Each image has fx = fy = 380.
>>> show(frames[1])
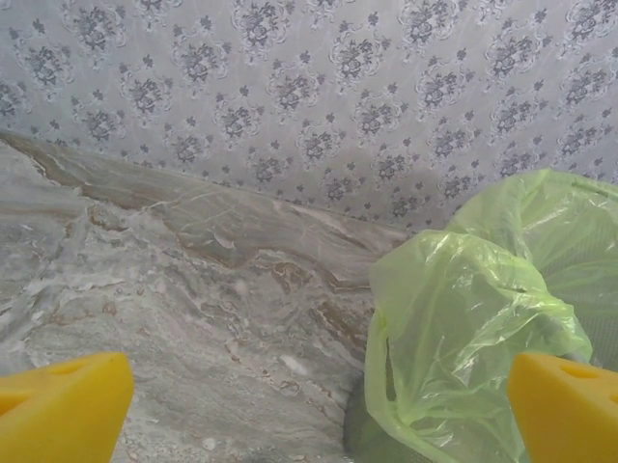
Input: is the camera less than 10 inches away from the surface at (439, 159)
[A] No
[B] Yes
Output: A
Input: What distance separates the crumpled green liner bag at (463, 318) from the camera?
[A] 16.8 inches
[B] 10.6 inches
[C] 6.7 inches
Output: C
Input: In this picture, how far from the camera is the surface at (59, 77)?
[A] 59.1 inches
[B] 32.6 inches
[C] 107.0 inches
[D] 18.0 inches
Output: D
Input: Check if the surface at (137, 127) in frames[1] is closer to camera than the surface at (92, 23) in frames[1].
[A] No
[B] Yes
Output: A
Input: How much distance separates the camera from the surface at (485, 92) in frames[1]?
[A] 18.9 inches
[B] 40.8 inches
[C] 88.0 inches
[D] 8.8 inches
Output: A
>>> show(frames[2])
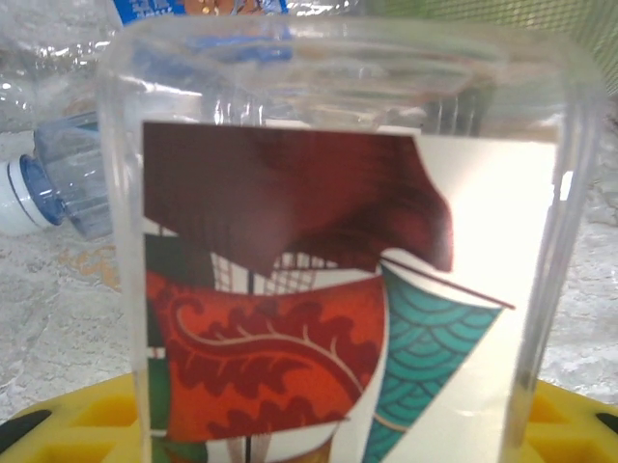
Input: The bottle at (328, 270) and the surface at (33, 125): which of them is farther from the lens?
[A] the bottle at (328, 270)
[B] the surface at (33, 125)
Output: B
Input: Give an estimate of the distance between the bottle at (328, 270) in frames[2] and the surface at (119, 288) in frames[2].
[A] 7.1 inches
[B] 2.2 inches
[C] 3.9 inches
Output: A
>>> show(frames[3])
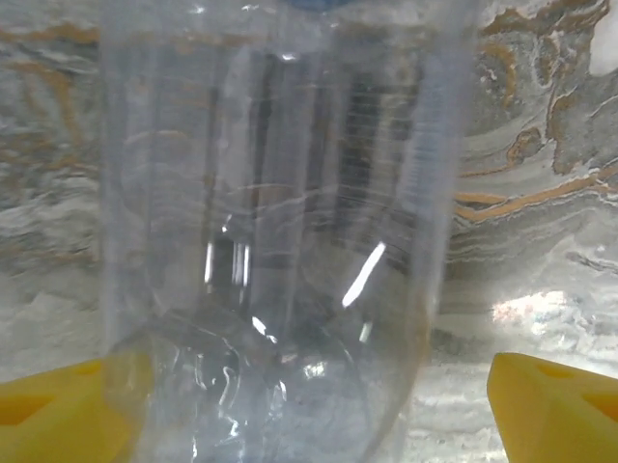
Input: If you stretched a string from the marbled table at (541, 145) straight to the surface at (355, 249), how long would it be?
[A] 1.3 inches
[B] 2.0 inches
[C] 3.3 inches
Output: B
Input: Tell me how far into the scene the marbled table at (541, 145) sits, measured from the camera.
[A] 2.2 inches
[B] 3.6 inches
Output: B
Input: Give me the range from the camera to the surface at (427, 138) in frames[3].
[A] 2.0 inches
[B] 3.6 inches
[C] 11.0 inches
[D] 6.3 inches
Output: B
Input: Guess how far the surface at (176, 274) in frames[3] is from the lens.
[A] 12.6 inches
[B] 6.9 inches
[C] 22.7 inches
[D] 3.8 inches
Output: D
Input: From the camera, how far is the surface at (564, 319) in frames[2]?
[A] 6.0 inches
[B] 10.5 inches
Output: B
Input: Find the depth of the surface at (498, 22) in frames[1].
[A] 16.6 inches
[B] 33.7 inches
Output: A
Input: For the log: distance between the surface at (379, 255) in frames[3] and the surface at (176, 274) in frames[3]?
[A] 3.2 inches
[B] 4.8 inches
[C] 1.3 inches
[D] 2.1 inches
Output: D
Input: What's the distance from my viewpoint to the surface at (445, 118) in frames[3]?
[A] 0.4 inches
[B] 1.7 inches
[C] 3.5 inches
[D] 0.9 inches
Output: C
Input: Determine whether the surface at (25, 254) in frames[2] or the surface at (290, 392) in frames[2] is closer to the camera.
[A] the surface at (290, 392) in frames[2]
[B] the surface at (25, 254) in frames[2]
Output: A
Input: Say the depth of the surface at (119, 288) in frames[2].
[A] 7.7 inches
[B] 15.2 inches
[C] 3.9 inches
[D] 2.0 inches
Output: A
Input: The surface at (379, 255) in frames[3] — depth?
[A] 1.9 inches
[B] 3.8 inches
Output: B
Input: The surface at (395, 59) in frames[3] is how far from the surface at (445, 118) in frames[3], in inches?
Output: 0.7 inches
